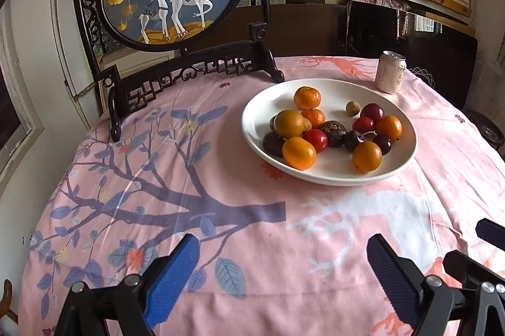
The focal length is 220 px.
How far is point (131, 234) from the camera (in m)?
0.20
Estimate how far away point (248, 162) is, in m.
0.27
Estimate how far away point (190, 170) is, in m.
0.27
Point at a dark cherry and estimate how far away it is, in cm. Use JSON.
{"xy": [380, 140], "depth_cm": 26.6}
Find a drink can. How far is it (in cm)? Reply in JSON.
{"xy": [392, 66], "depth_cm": 38.3}
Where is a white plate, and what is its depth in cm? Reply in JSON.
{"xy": [332, 169], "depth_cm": 26.2}
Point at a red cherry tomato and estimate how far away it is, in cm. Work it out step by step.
Location: (314, 137)
Endpoints: (308, 130), (325, 147)
Size in pixels = √((325 - 308)² + (147 - 130)²) = 24 px
Actual size ≈ 3.1 cm
Depth = focal length × actual size / size in pixels = 220 × 3.1 / 24 = 28.4 cm
